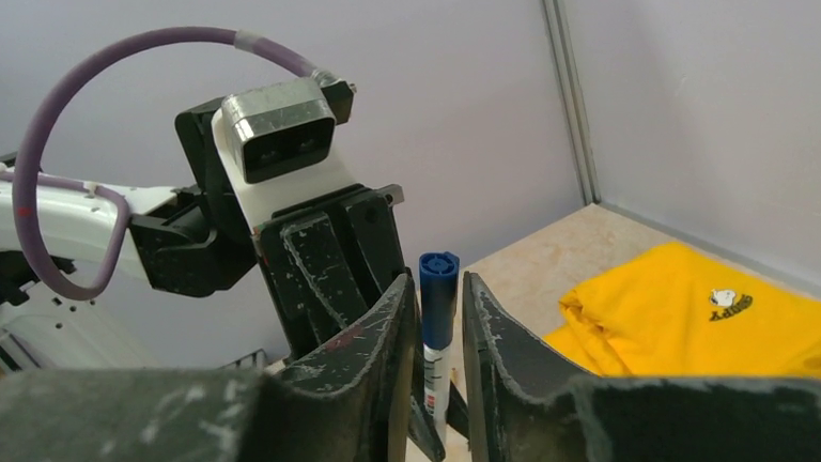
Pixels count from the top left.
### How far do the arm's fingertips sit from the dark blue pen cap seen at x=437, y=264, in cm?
I estimate 0.6 centimetres.

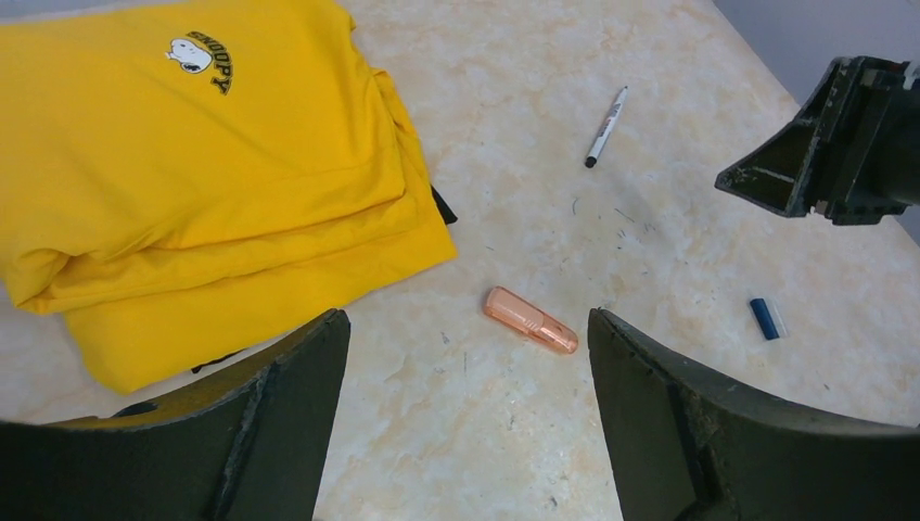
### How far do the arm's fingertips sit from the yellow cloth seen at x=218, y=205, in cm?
I estimate 24.4 centimetres.

